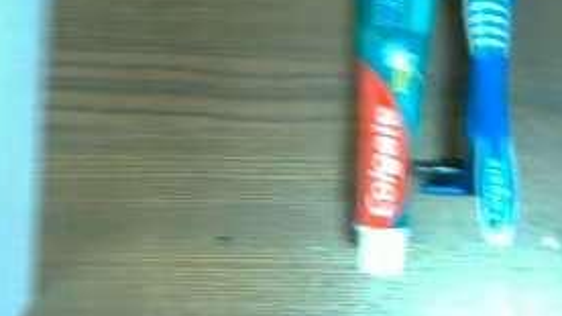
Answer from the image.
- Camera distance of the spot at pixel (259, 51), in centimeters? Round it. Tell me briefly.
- That's 29 centimetres.
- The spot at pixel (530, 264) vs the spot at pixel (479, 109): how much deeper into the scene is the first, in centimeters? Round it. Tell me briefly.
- Estimated 5 centimetres.
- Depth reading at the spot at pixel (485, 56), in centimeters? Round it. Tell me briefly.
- I'd estimate 28 centimetres.
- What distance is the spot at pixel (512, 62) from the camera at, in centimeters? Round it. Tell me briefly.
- It's about 30 centimetres away.
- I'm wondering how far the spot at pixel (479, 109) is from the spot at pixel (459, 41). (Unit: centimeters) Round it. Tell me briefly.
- That's roughly 3 centimetres.
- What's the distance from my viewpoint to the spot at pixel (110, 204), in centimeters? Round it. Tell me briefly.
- I'd estimate 31 centimetres.
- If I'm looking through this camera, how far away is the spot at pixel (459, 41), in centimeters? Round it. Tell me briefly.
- Somewhere near 30 centimetres.
